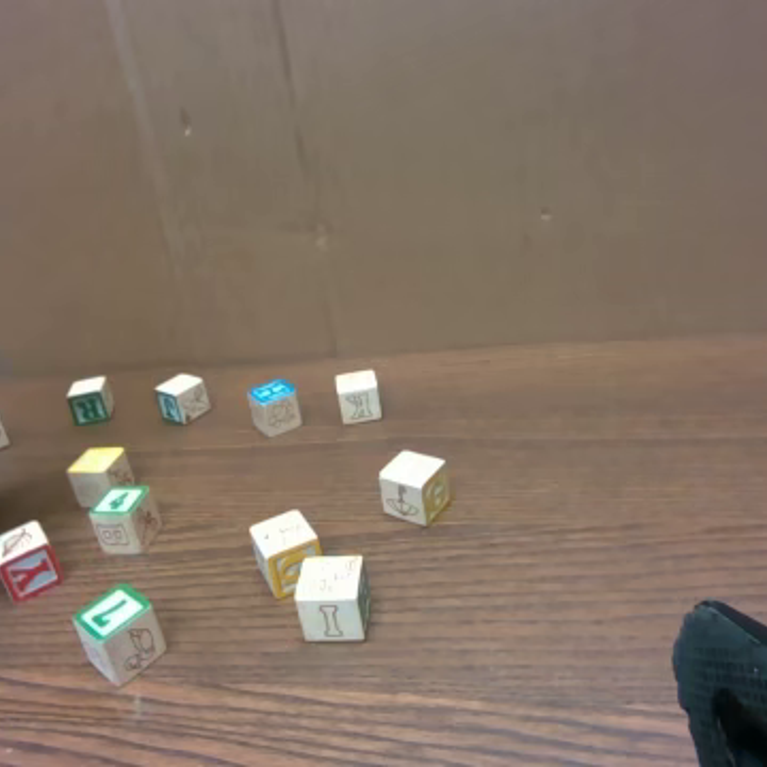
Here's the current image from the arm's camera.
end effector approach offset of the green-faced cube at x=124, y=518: 272 mm
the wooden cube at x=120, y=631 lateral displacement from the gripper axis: 109 mm to the left
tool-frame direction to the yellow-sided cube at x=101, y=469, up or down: down
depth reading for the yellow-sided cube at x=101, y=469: 468 mm
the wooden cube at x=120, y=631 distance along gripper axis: 176 mm
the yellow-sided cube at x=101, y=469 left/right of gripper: left
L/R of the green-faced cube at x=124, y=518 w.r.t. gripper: left
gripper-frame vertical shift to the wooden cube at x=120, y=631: 174 mm down
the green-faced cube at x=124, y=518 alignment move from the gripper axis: 137 mm to the left, then 178 mm down
